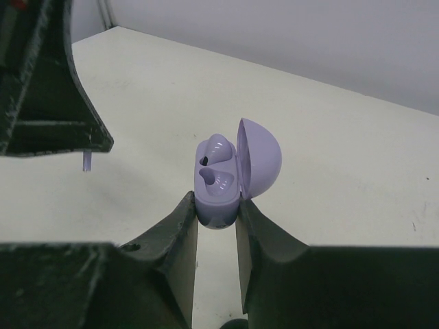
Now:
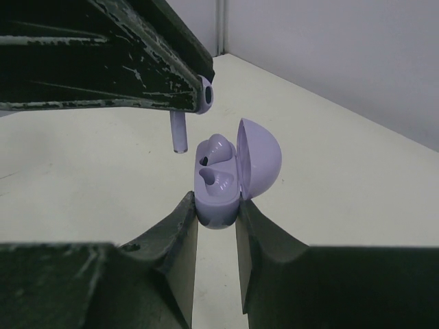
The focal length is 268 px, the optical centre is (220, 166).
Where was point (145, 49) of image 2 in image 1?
moved
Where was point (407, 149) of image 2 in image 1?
[301, 85]
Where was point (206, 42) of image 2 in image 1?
[89, 17]
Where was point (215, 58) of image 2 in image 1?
[103, 33]
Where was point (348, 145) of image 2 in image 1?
[251, 92]
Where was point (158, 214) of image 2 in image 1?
[68, 199]
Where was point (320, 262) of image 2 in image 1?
on the gripper
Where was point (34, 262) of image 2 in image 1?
on the gripper
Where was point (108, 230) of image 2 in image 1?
[8, 233]
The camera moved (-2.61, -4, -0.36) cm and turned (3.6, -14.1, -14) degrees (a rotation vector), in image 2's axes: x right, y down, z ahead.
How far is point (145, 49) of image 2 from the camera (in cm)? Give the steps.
Same point in image 1: it moved, so can't triangulate
Depth by eye ~ 8.7 cm
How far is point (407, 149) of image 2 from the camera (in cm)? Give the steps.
Same point in image 1: (301, 85)
Lens distortion: small
Without the rotation = (301, 85) rotated by (-3.6, 14.1, 14) degrees = (396, 127)
Disparity in y = 127 - 149 = -22 px
Pixels from centre = 127 - 166 = -39 px
Depth = (focal length * move down - pixels from centre * move ahead) / disparity = (268 * (-4) - (-39) * (-0.36)) / (-22) = (-1072 - 14.04) / (-22) = -1086.04 / (-22) = 49.4 cm
